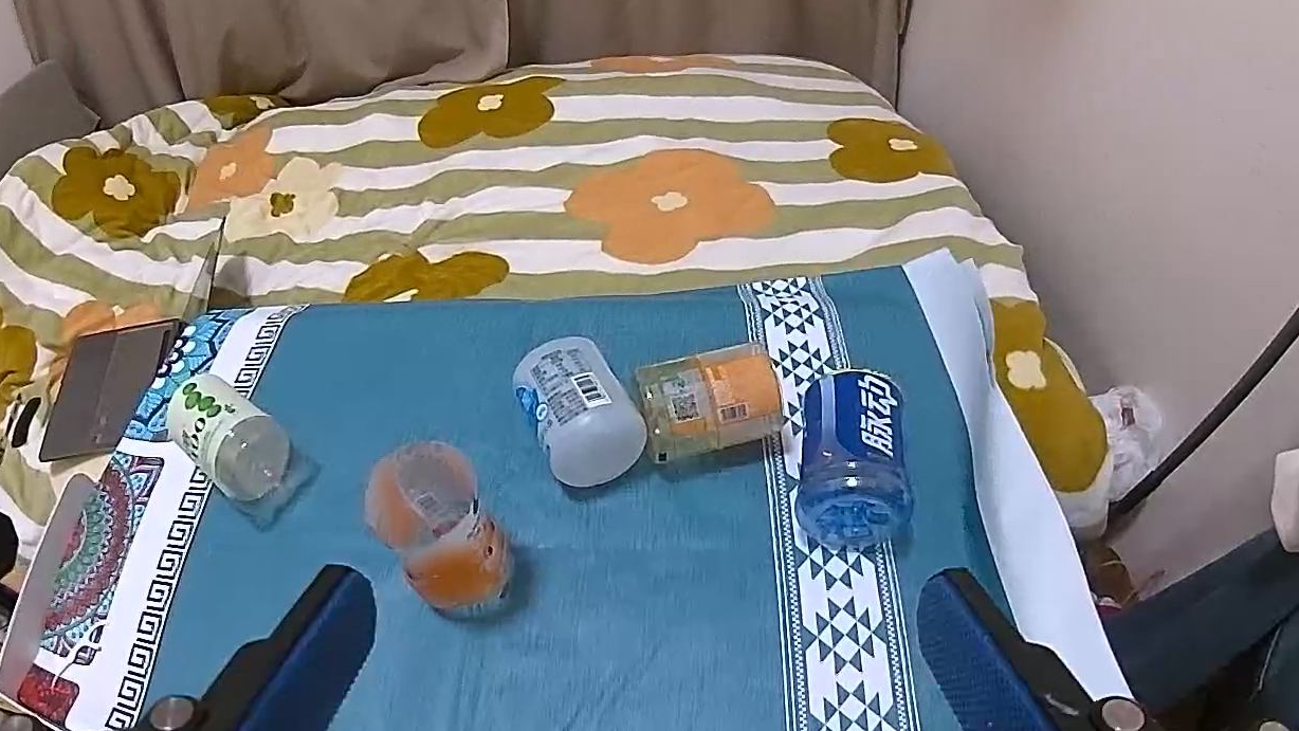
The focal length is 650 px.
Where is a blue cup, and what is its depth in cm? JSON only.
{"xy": [854, 458], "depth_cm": 32.6}
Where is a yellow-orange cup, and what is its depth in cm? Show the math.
Location: (714, 402)
Edges: (644, 418), (778, 385)
Span in the image = √((778 - 644)² + (418 - 385)²) = 138 px
Real span ≈ 8.0 cm
Depth = focal length × real span / span in the image = 650 × 8.0 / 138 = 37.7 cm
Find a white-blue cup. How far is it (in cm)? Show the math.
Location: (582, 410)
Edges: (550, 342), (612, 481)
Span in the image = √((612 - 550)² + (481 - 342)²) = 152 px
Real span ≈ 9.0 cm
Depth = focal length × real span / span in the image = 650 × 9.0 / 152 = 38.5 cm
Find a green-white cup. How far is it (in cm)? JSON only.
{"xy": [230, 448], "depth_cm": 35.3}
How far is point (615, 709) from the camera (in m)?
0.302
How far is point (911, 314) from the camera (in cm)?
47.7
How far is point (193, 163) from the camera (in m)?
1.130
